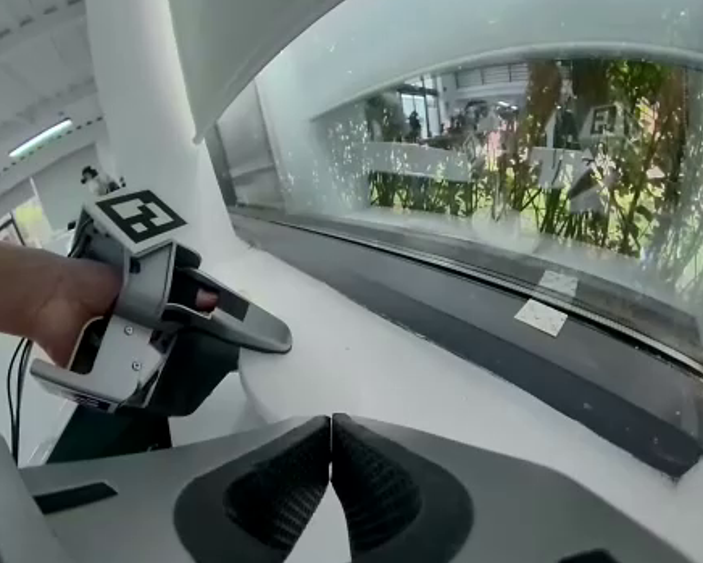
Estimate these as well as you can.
Which would the camera see as farther away: point (221, 197) or point (321, 300)?
point (221, 197)
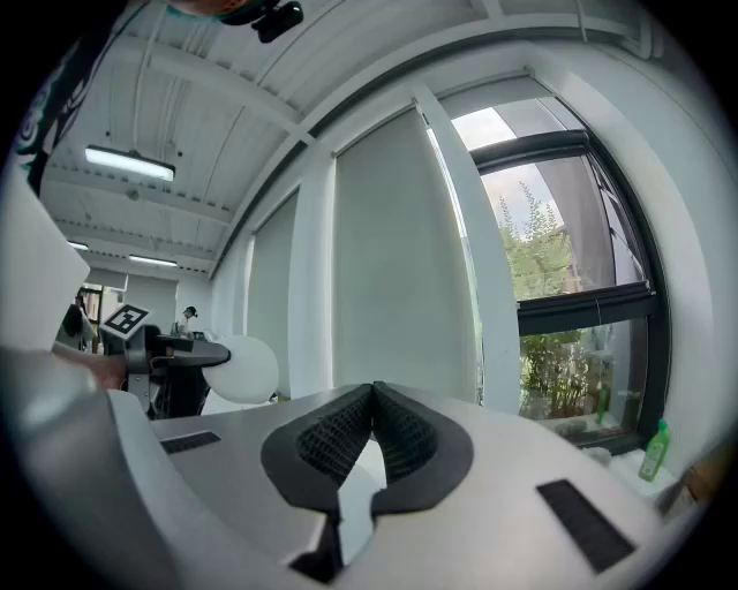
Which would the camera see as farther away: point (452, 261) or point (321, 225)?
point (321, 225)
